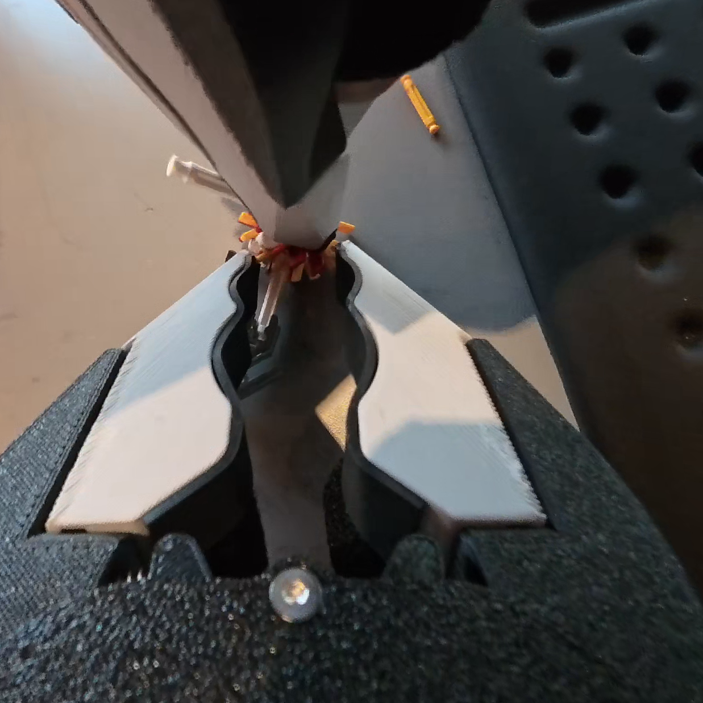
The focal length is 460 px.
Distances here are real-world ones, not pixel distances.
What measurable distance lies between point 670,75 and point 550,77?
0.032 metres

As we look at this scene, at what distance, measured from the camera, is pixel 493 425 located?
81 mm

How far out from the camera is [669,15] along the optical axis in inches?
5.39

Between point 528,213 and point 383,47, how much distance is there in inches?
3.87

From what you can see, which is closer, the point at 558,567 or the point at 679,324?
the point at 558,567

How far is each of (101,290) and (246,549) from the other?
0.105 metres

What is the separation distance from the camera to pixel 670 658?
0.057m

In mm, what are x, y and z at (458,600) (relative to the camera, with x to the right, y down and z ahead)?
(11, 27, 56)

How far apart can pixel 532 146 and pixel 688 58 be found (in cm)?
5.0

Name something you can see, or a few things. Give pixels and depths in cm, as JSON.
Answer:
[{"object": "white rod", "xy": [188, 169], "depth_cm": 15.6}, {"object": "loose orange pin", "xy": [419, 104], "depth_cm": 15.8}, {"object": "dark perforated chair", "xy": [646, 199], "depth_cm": 13.0}]

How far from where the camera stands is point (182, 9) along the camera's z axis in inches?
1.37

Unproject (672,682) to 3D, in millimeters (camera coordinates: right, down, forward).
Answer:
(33, 34, 56)

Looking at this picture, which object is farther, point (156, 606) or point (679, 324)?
point (679, 324)

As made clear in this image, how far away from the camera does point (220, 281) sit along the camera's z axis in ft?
0.365

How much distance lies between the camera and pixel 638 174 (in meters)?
0.131

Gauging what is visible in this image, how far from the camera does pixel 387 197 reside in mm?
158

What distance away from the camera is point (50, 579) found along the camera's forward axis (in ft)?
0.185
